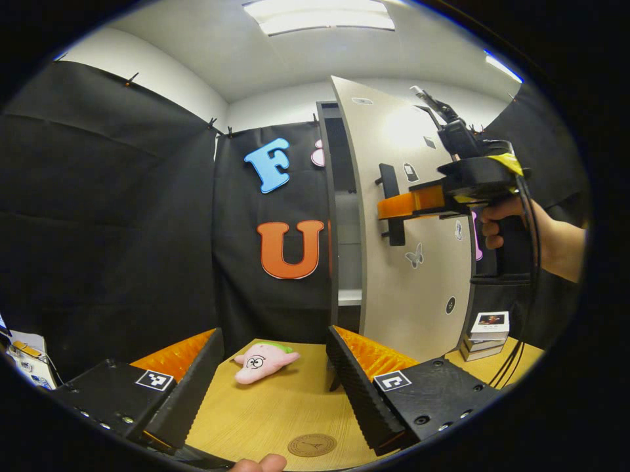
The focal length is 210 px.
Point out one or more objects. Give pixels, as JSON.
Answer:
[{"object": "cabinet door", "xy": [417, 288]}, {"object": "coaster", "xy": [312, 445]}]

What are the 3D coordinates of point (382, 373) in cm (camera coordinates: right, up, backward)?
(3.8, -7.8, -8.2)

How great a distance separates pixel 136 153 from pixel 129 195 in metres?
0.22

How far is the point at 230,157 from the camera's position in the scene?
109.3cm

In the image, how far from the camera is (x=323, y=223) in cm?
95.6

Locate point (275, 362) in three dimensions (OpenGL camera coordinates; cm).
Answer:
(-10.1, -43.8, -52.1)

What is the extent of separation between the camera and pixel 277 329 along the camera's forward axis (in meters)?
0.89

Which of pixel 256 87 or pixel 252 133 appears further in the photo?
pixel 256 87

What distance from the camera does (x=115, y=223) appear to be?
0.52 m

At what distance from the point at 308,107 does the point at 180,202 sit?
1516 mm

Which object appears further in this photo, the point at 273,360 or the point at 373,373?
the point at 273,360

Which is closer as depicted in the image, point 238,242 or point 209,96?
point 238,242

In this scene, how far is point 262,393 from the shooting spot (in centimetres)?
43.2

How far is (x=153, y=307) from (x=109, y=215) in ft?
1.55

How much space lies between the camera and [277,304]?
0.90 m

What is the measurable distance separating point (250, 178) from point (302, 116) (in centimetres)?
103.1

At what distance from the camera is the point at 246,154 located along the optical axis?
109.4 cm

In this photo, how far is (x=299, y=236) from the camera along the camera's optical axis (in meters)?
0.95
